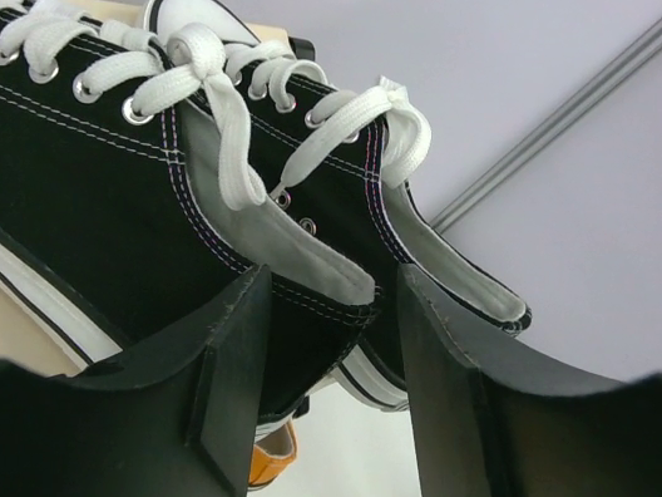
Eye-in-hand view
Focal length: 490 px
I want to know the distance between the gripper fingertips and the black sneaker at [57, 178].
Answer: Measured at the fingertips, my distance to the black sneaker at [57, 178] is 9.0 centimetres.
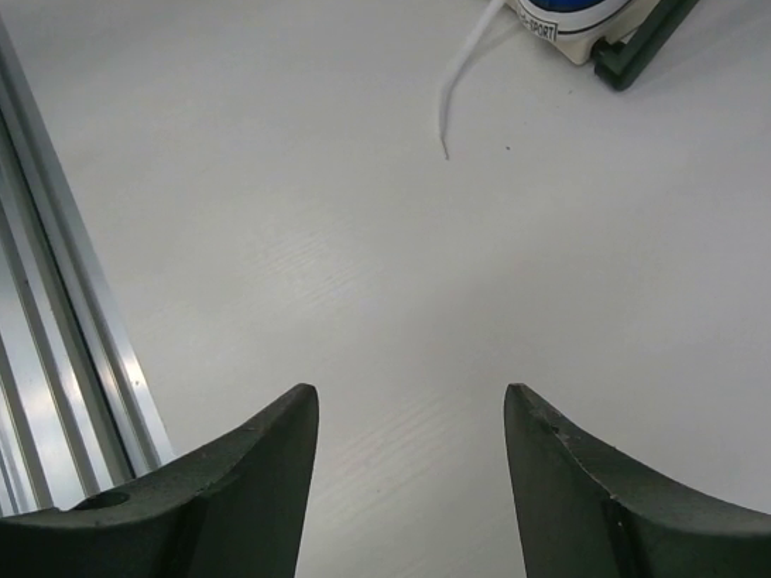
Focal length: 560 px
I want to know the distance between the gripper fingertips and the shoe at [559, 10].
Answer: Measured at the fingertips, my distance to the shoe at [559, 10] is 31.2 centimetres.
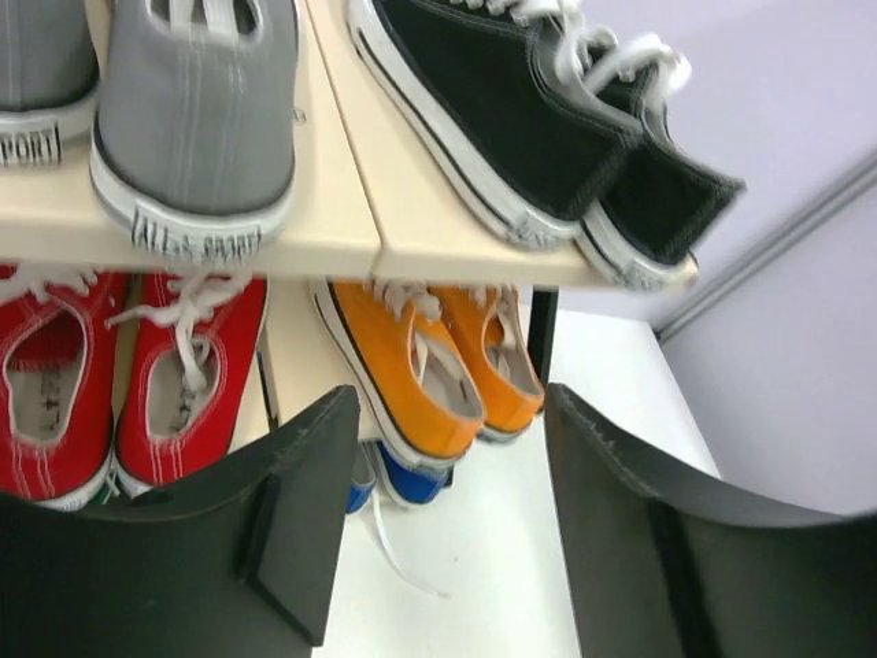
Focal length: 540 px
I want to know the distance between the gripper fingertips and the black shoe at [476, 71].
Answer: Measured at the fingertips, my distance to the black shoe at [476, 71] is 19.7 centimetres.
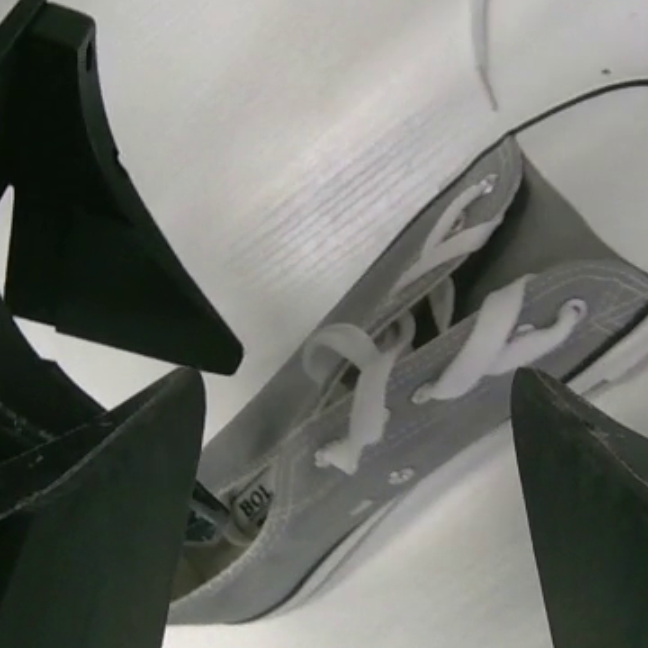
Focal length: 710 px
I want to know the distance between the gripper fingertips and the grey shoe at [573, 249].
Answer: Measured at the fingertips, my distance to the grey shoe at [573, 249] is 9.4 centimetres.
